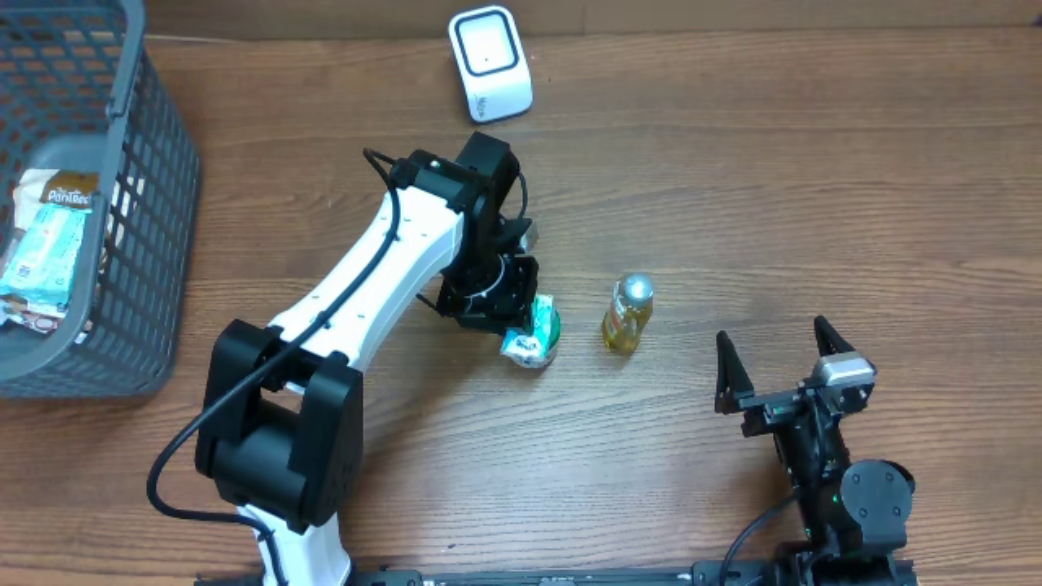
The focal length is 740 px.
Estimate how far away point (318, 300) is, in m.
0.495
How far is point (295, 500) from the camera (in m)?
0.475
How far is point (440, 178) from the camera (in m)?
0.598
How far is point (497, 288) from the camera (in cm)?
73.1
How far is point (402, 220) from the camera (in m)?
0.558
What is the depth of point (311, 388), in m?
0.448
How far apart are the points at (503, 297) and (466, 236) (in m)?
0.134
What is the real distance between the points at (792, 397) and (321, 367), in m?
0.441
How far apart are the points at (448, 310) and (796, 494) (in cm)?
37.5
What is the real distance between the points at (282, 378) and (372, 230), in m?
0.125
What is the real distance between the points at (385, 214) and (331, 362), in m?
0.147
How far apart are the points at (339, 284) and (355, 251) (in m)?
0.035
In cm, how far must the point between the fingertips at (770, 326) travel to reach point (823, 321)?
5.0
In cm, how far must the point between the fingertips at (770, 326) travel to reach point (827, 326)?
5.4
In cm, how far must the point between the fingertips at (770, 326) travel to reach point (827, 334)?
5.4
